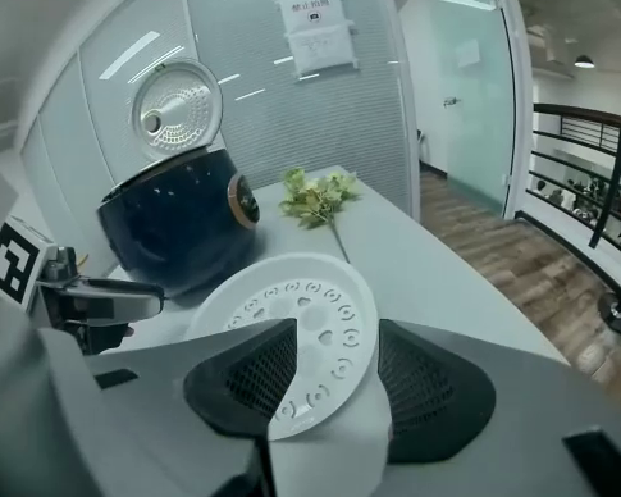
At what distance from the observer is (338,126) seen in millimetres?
947

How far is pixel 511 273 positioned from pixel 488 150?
3.693ft

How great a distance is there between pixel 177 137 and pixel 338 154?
86.8 centimetres

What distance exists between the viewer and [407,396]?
7.0 cm

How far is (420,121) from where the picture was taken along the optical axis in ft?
6.645

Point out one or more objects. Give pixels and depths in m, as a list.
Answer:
- tray (338, 311): 0.225 m

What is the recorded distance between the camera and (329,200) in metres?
0.424

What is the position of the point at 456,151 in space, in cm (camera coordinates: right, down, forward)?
(158.1, -103.3, 158.7)

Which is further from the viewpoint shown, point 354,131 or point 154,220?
point 354,131

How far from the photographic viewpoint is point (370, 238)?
33.0 centimetres

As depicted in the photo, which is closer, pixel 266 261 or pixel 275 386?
pixel 275 386

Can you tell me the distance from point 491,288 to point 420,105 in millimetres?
2821

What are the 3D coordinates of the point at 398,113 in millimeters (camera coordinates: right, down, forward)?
(497, -775, 877)

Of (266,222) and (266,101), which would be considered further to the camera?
(266,101)

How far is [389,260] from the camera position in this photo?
0.272 metres

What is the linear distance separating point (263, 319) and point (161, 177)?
23.2 cm

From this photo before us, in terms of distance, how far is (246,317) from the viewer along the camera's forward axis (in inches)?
10.23

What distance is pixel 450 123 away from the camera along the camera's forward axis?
4.921ft
